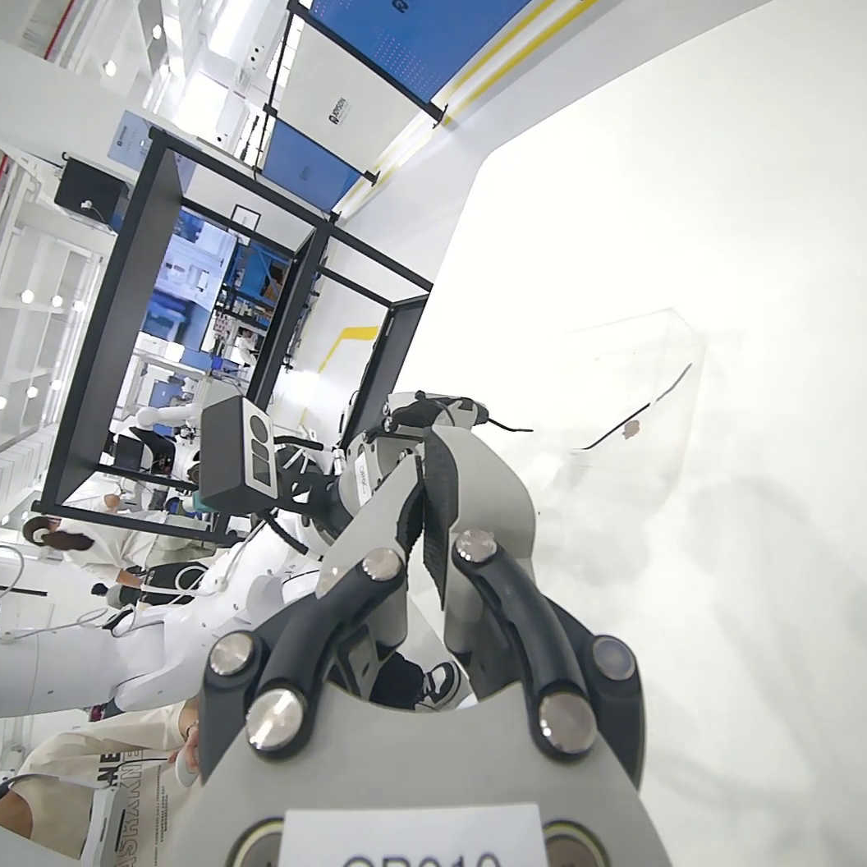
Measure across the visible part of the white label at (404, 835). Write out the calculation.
Physical span ≈ 3.1 cm
Opposite edges: (284, 835), (542, 835)
Span in pixels = 542 − 284 = 258 px
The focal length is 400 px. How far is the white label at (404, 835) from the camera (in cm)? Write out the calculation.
Depth = focal length × physical span / span in pixels = 400 × 3.1 / 258 = 4.8 cm
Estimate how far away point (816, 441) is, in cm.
19.3
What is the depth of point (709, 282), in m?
0.264
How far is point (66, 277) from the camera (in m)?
3.856
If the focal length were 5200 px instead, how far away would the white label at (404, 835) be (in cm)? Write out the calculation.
Depth = focal length × physical span / span in pixels = 5200 × 3.1 / 258 = 62.5 cm
